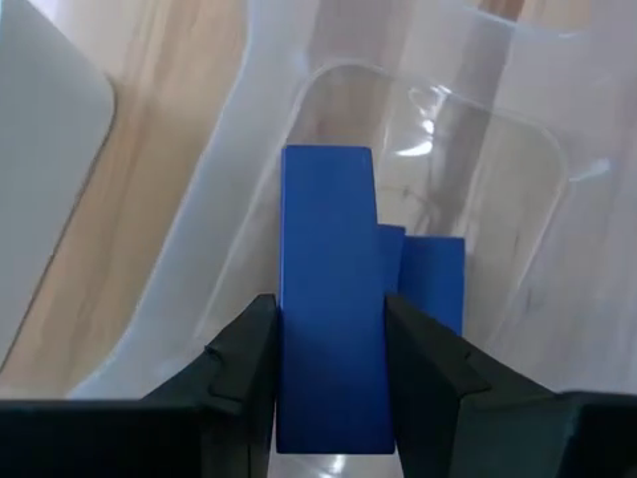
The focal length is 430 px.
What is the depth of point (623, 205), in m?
0.176
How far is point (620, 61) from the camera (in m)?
0.179
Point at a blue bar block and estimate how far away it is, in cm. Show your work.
Location: (332, 393)
Edges: (280, 300), (382, 300)
Apparent size = 382 - 280 = 102 px
Real size ~ 2.3 cm
Distance from the camera = focal length * real size / apparent size = 430 * 2.3 / 102 = 9.7 cm
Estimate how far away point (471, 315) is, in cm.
18.3
